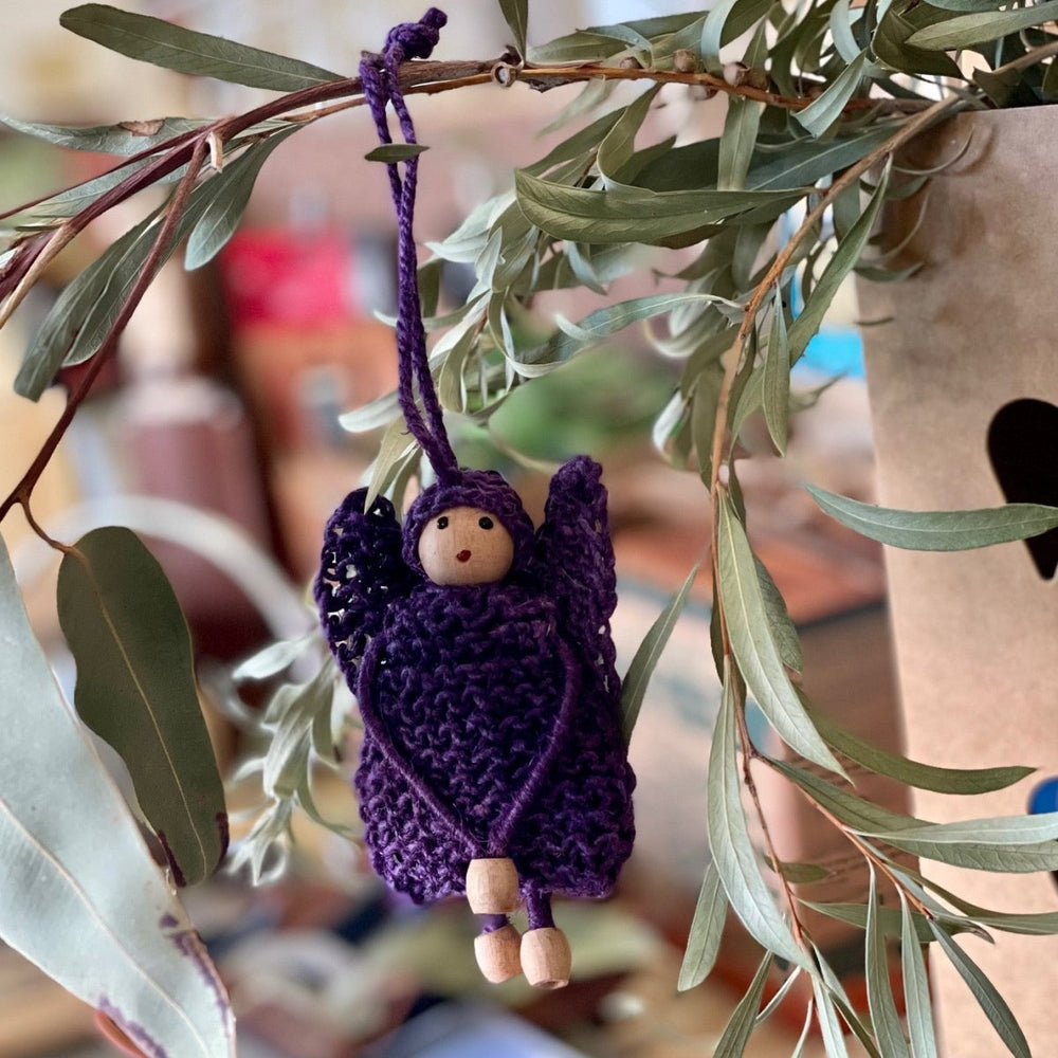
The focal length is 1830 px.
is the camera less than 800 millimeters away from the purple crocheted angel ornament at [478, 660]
Yep

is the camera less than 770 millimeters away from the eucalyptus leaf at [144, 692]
Yep

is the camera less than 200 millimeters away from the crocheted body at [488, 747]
Nope

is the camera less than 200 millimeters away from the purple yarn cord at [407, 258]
Nope

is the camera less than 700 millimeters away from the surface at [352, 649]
Yep

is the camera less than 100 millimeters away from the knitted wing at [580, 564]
Nope

